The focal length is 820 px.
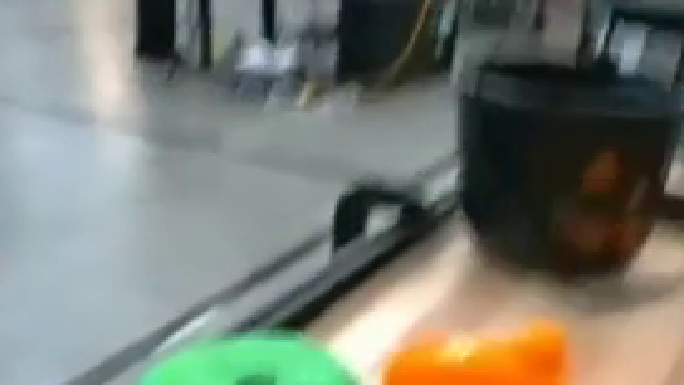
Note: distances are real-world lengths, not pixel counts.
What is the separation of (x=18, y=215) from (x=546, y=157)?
8.535 ft

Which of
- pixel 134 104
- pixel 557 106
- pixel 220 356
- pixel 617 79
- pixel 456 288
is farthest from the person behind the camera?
pixel 134 104

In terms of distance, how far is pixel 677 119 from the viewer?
536 mm

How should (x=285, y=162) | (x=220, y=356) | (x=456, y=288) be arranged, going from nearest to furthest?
(x=220, y=356), (x=456, y=288), (x=285, y=162)

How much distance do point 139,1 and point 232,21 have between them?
501mm

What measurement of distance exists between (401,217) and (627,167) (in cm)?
18.1

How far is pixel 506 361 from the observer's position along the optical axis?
15.34 inches

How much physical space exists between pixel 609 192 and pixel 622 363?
12.3cm

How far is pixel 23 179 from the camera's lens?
3.16 m

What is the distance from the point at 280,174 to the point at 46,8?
127.75 inches

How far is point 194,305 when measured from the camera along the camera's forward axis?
7.472 ft

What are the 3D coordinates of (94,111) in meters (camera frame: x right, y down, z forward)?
(-1.107, -0.352, 4.008)

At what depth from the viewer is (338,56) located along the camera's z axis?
4.41 m

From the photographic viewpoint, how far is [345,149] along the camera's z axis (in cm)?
362.9

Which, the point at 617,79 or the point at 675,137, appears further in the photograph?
the point at 617,79

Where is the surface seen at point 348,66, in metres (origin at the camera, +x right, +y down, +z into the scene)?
(0.052, -0.638, 4.355)

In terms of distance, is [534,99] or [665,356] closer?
[665,356]

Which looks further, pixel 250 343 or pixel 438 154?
pixel 438 154

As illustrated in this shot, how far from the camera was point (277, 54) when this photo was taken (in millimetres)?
4500

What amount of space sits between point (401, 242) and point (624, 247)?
163mm

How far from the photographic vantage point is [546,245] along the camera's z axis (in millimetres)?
547

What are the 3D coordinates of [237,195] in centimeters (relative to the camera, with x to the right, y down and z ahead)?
(-36.6, 1.7, 308.7)

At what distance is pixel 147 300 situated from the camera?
2.31m
